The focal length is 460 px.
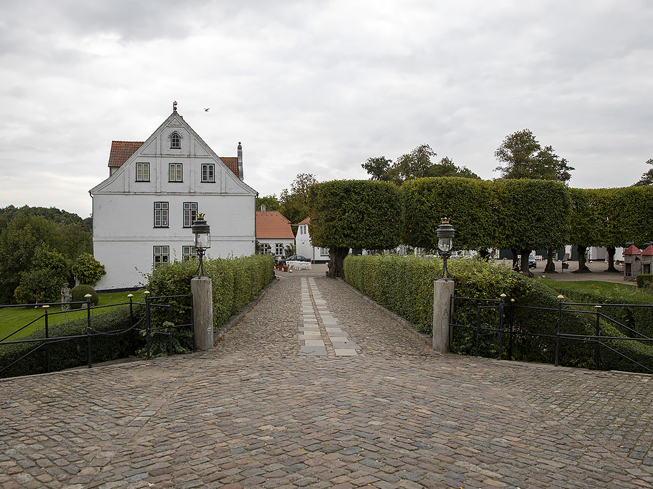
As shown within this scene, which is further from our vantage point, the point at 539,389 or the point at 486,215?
the point at 486,215

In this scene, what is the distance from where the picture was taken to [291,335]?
33.2 feet

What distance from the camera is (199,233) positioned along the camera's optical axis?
357 inches

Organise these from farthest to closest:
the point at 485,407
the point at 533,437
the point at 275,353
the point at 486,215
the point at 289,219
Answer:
the point at 289,219
the point at 486,215
the point at 275,353
the point at 485,407
the point at 533,437

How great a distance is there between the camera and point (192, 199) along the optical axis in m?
30.7

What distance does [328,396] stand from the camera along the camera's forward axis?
18.2 ft

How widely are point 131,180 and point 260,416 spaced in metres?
28.7

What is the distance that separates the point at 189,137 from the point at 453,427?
29.2m

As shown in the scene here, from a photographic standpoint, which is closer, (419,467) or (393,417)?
(419,467)

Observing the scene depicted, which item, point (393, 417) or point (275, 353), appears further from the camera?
point (275, 353)

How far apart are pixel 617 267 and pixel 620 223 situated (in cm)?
1067

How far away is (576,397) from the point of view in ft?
19.2

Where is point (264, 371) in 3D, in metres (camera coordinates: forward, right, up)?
(6.86, -0.94, -1.92)

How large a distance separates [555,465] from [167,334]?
249 inches

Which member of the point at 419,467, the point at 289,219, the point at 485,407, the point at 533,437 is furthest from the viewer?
the point at 289,219

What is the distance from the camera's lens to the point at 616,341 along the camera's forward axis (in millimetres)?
8746

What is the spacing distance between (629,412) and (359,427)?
3134 mm

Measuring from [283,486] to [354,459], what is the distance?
0.71m

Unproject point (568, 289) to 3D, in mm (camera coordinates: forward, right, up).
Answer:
(15718, 8110, -1517)

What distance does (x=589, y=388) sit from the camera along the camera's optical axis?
6.23m

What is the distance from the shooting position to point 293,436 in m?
4.25

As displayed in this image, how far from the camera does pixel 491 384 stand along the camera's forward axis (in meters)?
6.44

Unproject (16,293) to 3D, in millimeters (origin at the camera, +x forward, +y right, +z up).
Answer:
(26153, -18188, -2886)
